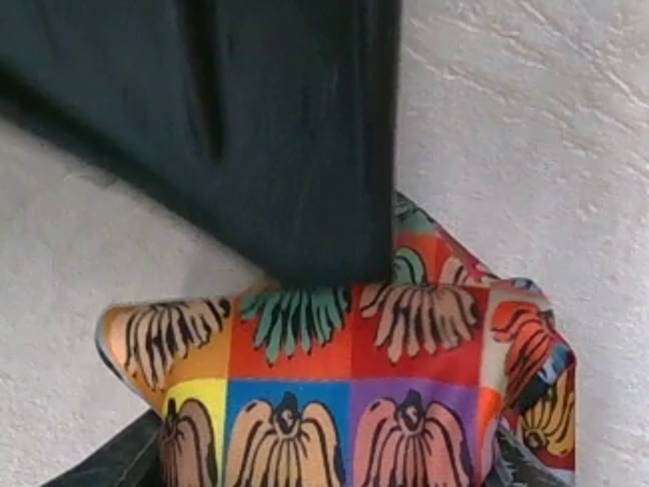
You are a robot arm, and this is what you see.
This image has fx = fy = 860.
Q: Tell me the distance from the camera to the spot at (646, 362). Report lengths in m. Digits only.
A: 0.162
Q: Measure the spot at (184, 360) to the spot at (492, 164), straight line. Report lengths in m. Digits only.
A: 0.084
Q: Report the depth value at the spot at (492, 164). Report lengths in m. Digits only.
A: 0.175
